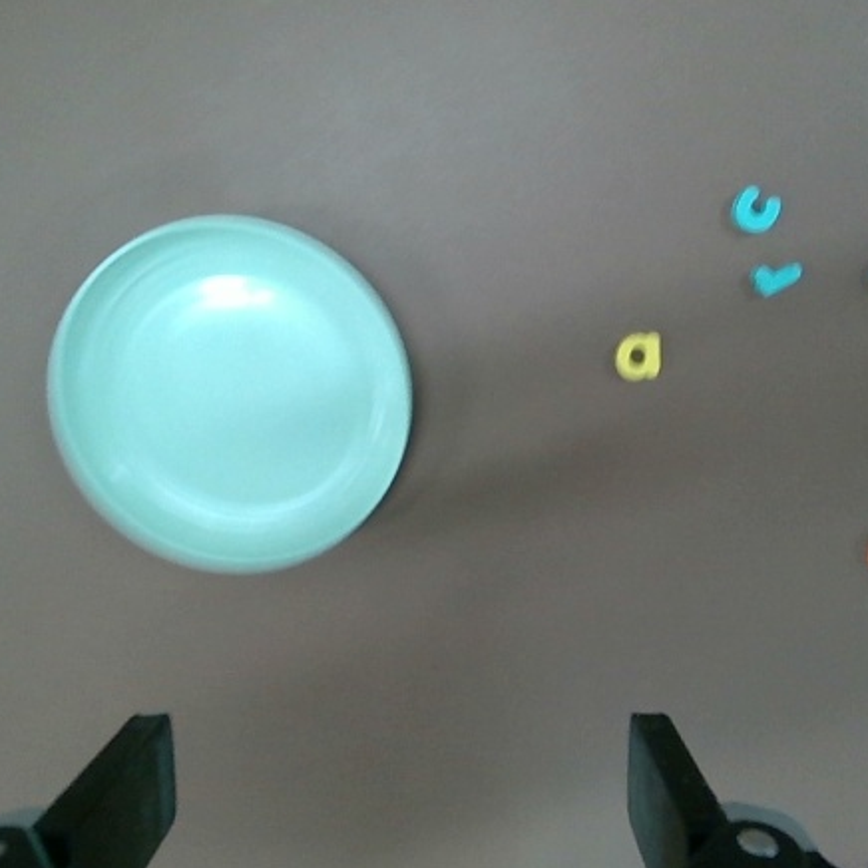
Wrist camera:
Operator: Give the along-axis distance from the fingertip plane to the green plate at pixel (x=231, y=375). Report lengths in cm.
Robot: approx. 28.5 centimeters
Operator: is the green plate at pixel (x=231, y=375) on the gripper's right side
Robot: no
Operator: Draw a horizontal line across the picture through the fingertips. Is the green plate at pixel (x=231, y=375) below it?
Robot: no
